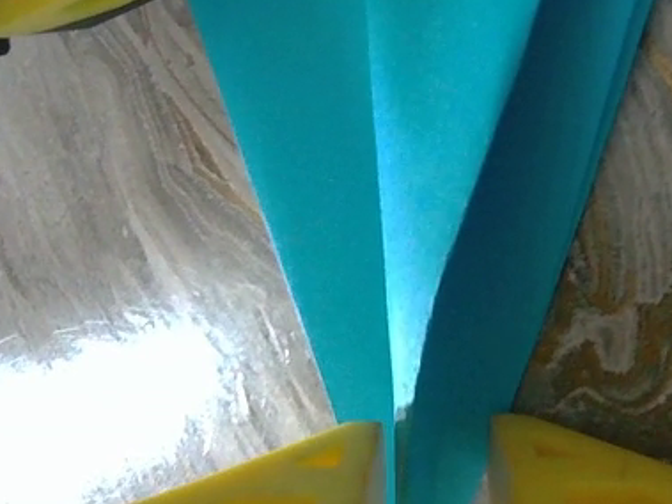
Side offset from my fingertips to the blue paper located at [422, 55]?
0.002 m left
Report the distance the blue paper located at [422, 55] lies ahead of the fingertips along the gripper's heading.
0.010 m
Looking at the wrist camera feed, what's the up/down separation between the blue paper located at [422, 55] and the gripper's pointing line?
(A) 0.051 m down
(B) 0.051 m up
B
